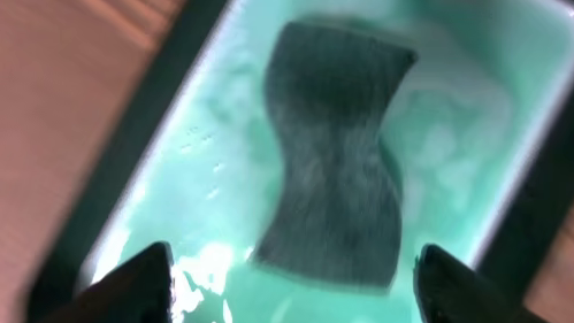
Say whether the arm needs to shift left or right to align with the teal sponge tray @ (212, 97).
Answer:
Left
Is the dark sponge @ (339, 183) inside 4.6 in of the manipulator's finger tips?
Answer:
Yes
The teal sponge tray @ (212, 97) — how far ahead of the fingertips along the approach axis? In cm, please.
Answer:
About 11 cm
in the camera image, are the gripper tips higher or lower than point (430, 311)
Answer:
Higher
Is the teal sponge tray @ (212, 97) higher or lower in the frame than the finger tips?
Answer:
Higher
